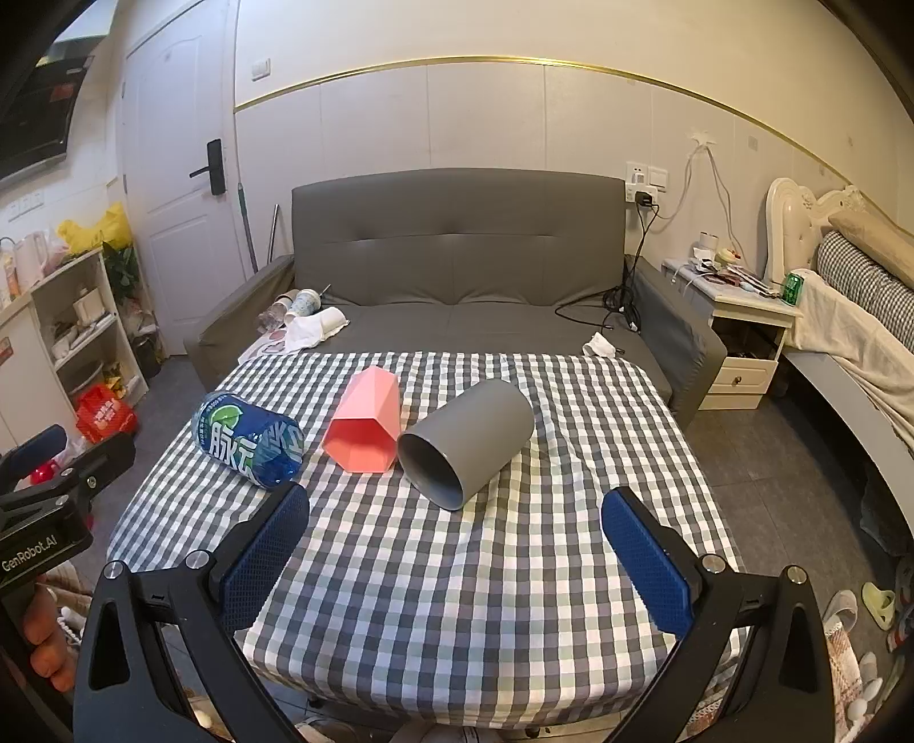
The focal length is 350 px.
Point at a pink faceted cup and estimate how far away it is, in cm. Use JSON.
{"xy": [366, 426], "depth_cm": 29.8}
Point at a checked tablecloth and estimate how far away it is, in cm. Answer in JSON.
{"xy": [457, 572], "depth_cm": 21.8}
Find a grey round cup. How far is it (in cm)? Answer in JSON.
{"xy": [466, 443], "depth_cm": 24.4}
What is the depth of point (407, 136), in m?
0.986
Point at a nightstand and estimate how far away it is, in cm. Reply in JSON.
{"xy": [743, 338], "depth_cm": 107.0}
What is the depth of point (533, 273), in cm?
108.3
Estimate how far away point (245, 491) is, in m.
0.274
